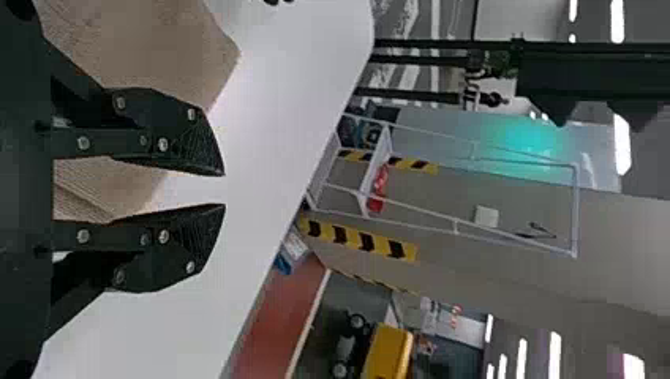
<question>Can you tell how far the spot at (454, 285) is from the camera? Round it.</question>
<answer>around 224 cm</answer>
<question>Can you tell how far the spot at (131, 141) is from the camera? Round it.</question>
<answer>around 13 cm</answer>
<question>Can you tell how far the spot at (26, 330) is from the camera? Round it.</question>
<answer>around 9 cm</answer>
<question>Can you tell how far the spot at (116, 330) is from the camera? Round it.</question>
<answer>around 29 cm</answer>
<question>Can you tell how far the spot at (215, 35) is from the camera? Round it.</question>
<answer>around 29 cm</answer>
<question>Can you tell how far the spot at (607, 152) is from the camera? Round it.</question>
<answer>around 223 cm</answer>
<question>Range to the spot at (342, 103)? Round it.</question>
<answer>around 65 cm</answer>
